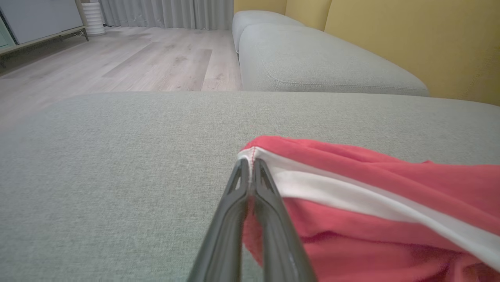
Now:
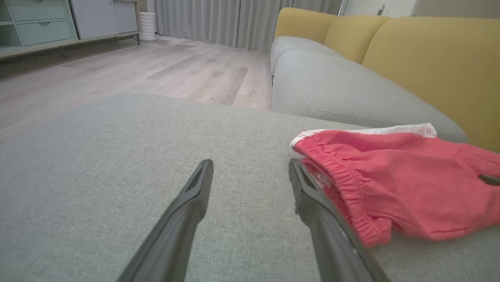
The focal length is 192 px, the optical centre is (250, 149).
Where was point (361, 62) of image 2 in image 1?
[323, 28]
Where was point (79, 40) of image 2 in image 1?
[17, 45]
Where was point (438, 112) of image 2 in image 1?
[399, 68]
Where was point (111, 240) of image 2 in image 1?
[75, 252]
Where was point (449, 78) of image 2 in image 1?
[406, 33]
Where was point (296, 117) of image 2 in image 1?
[262, 93]
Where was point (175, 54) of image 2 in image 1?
[130, 45]
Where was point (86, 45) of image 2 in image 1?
[27, 50]
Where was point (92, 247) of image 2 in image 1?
[56, 264]
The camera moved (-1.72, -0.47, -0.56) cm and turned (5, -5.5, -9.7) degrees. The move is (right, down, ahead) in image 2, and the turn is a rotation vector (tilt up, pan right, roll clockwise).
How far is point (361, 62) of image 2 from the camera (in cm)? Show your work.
Same point in image 1: (323, 28)
Lens distortion: small
With the camera's turn undone = (323, 28) rotated by (-5, 5.5, 9.7) degrees = (359, 61)
Shift in x = 359 - 361 = -2 px, too small to triangulate
Depth ~ 142.1 cm
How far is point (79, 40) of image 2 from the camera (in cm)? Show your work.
Same point in image 1: (17, 45)
Lens distortion: too large to triangulate
Depth ~ 156.6 cm
